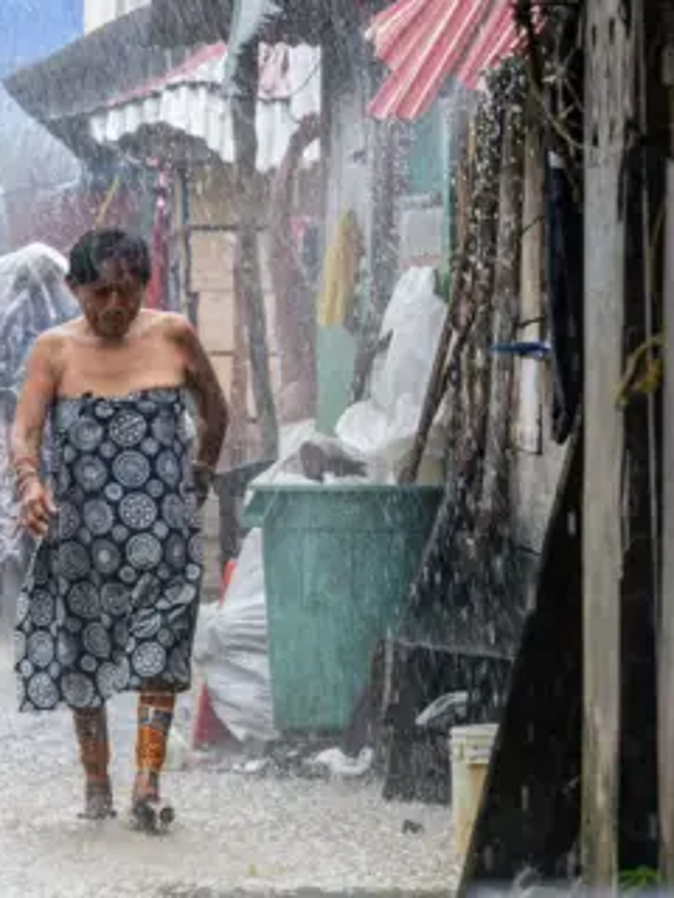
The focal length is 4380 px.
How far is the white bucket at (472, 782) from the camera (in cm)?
1282.2
